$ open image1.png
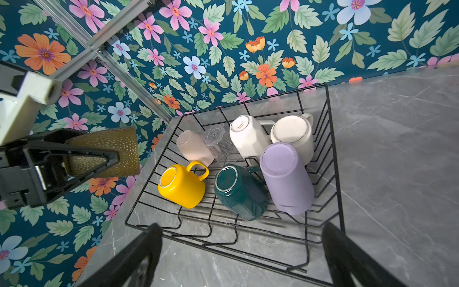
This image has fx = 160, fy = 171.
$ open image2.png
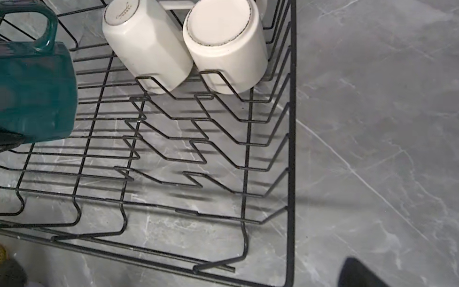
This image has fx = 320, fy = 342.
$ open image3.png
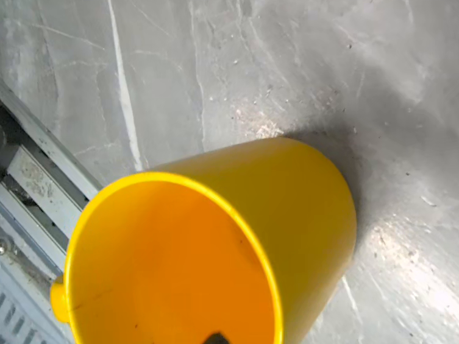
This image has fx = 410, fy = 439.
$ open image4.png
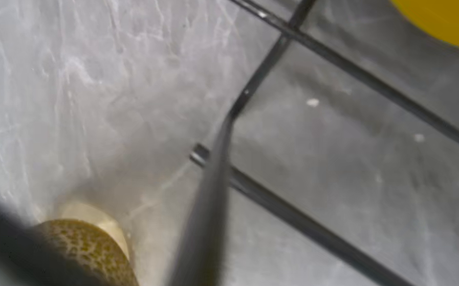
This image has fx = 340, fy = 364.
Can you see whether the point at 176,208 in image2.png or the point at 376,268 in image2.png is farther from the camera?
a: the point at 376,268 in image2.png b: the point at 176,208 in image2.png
b
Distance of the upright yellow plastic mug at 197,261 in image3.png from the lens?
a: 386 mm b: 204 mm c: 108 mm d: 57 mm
b
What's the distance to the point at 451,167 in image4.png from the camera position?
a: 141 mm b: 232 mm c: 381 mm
a
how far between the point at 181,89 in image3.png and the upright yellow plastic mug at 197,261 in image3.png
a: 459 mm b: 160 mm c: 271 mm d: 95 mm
d
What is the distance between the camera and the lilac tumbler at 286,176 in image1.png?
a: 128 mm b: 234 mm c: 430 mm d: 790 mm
b
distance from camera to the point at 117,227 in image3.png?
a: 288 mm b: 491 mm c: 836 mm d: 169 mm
d
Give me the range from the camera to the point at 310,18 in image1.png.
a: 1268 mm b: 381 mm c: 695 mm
b
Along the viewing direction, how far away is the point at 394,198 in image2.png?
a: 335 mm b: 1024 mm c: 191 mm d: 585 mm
a
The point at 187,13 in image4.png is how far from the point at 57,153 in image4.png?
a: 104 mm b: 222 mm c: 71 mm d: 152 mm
c
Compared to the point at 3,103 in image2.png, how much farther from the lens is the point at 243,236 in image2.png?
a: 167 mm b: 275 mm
a
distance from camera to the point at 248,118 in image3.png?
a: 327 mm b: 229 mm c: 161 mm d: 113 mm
b
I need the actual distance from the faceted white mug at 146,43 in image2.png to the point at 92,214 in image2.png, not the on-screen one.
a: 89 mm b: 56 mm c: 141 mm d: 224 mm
d
